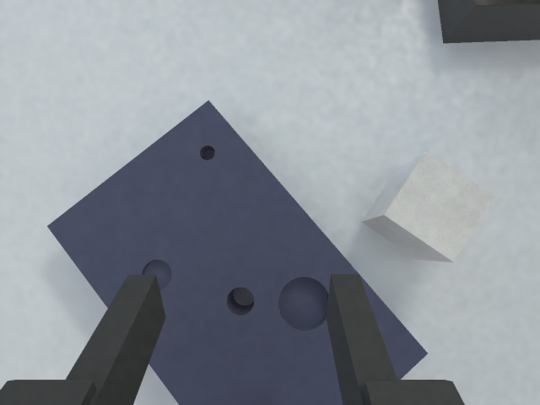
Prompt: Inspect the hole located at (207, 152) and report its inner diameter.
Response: about 0.8cm

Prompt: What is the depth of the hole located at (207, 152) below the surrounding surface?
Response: about 0.8cm

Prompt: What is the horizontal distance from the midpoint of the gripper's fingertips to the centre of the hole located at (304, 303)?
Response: about 2.9cm

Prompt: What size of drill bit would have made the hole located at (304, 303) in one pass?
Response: about 2.7cm

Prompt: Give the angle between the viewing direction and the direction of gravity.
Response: about 8 deg

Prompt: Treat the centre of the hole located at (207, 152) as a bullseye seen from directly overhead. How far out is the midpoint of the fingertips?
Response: about 7.3cm

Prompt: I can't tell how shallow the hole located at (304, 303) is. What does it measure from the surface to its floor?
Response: about 0.7cm

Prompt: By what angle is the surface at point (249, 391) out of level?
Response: about 0 deg

